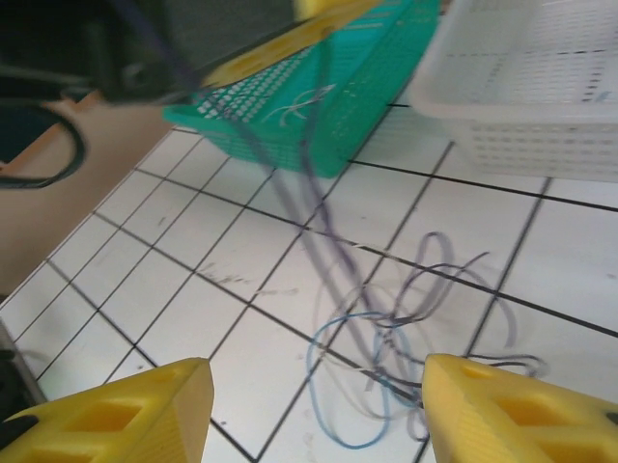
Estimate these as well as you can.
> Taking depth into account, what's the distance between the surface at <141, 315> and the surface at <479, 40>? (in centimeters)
~46.3 centimeters
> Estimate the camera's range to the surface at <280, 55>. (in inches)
~4.3 inches
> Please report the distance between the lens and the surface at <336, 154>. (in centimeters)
~41.1 centimeters
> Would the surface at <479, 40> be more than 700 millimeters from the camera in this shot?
No
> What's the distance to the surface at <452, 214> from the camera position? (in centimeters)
~34.5 centimeters
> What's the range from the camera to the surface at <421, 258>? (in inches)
~13.1 inches
